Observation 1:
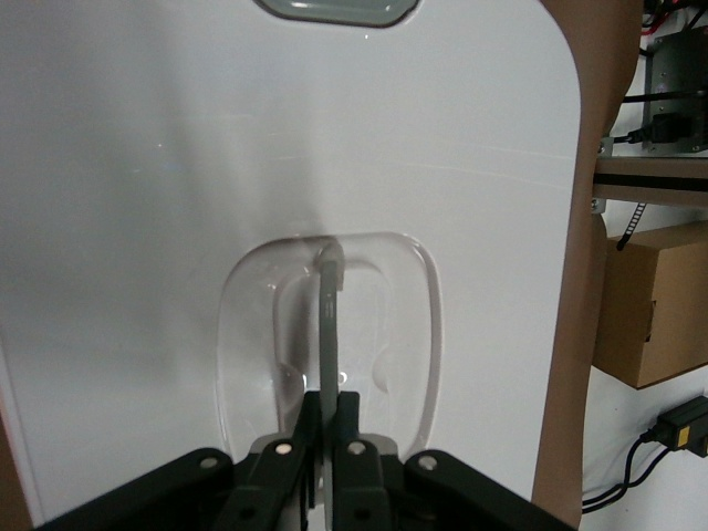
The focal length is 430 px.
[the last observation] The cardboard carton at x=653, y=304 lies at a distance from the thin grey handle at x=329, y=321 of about 17.7 inches.
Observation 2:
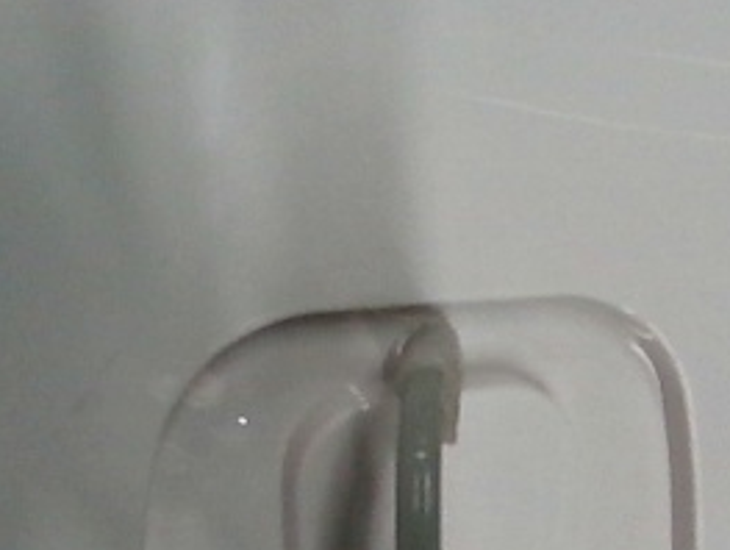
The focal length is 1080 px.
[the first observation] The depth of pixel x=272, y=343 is 7.2 inches.
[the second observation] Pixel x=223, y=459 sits 6.7 inches from the camera.
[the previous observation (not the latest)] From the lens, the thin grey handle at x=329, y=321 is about 6.2 inches away.
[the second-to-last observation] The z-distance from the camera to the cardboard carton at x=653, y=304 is 18.1 inches.
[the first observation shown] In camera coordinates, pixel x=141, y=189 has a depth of 6.1 inches.
